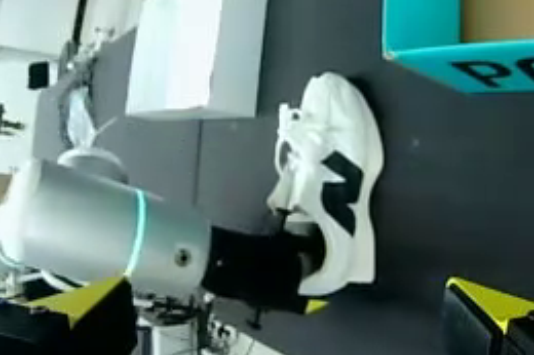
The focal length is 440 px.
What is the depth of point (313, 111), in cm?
56.8
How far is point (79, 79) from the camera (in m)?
1.619
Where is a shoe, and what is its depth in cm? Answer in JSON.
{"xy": [331, 146], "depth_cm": 54.0}
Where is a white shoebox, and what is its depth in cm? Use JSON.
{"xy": [198, 44], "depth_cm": 92.6}
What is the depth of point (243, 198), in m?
0.767
